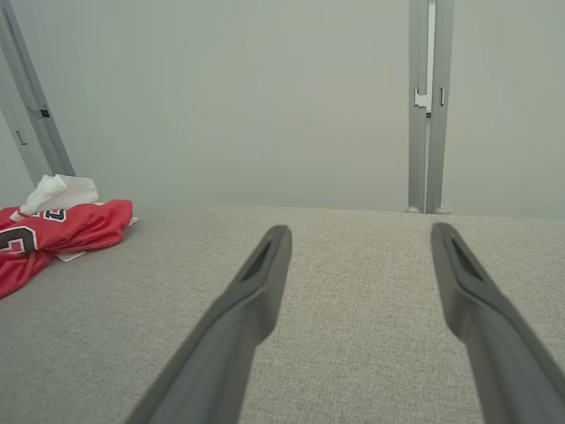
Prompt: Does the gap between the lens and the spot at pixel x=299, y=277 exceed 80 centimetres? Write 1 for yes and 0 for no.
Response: 0

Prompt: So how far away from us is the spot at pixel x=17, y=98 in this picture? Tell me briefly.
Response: In camera coordinates, the spot at pixel x=17, y=98 has a depth of 99.3 centimetres.

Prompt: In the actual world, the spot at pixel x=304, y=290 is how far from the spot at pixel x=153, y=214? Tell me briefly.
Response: The spot at pixel x=304, y=290 and the spot at pixel x=153, y=214 are 34.5 centimetres apart.

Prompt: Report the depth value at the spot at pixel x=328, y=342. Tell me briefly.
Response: From where the picture was taken, the spot at pixel x=328, y=342 is about 28.7 centimetres away.

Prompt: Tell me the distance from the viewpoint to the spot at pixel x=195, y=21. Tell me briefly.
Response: The camera is separated from the spot at pixel x=195, y=21 by 79.0 centimetres.

